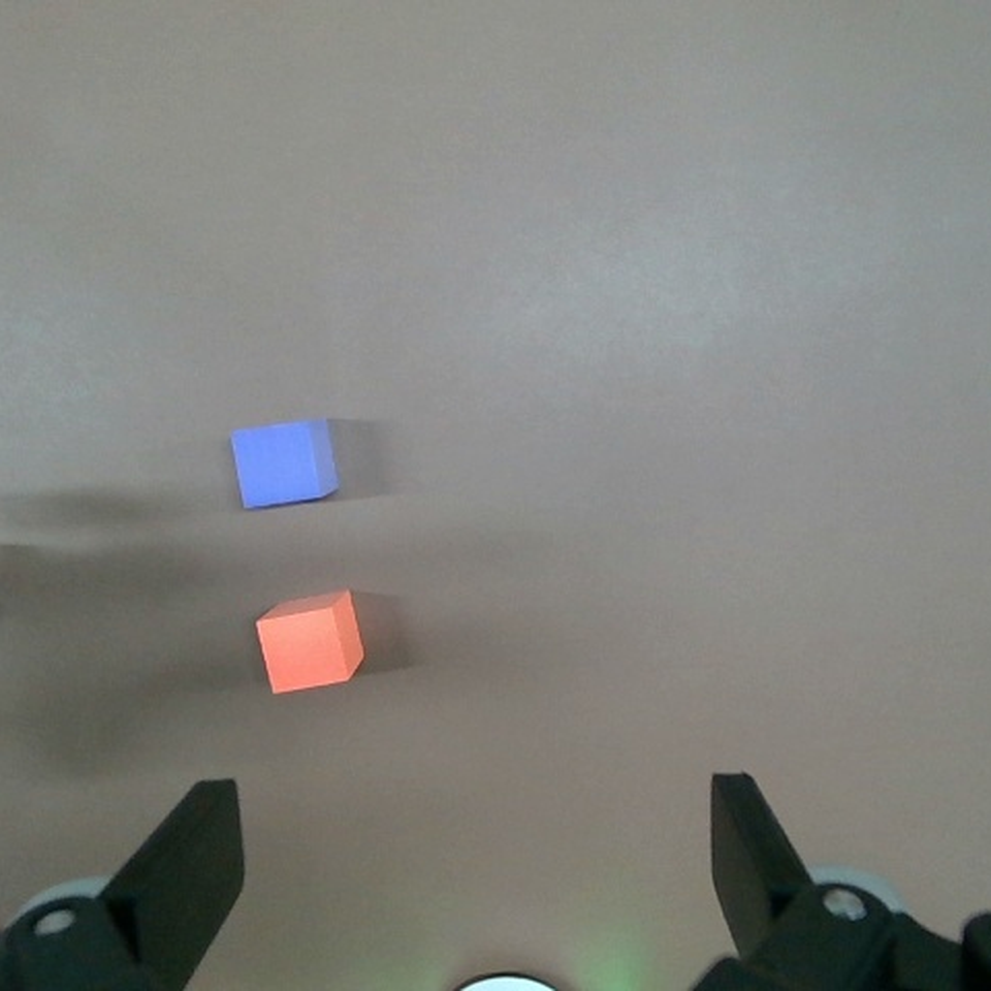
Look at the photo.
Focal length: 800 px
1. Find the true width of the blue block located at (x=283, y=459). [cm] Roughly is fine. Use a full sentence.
To grasp the blue block located at (x=283, y=459), the gripper must open about 7 centimeters.
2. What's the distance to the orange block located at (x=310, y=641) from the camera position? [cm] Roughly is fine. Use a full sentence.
The distance between the lens and the orange block located at (x=310, y=641) is 62 centimeters.
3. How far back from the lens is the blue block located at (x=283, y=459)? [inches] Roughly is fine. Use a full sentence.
Relative to the camera, the blue block located at (x=283, y=459) sits at a depth of 24 inches.
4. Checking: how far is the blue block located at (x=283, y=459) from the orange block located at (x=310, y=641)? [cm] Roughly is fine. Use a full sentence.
The orange block located at (x=310, y=641) lies at a distance from the blue block located at (x=283, y=459) of about 14 centimeters.
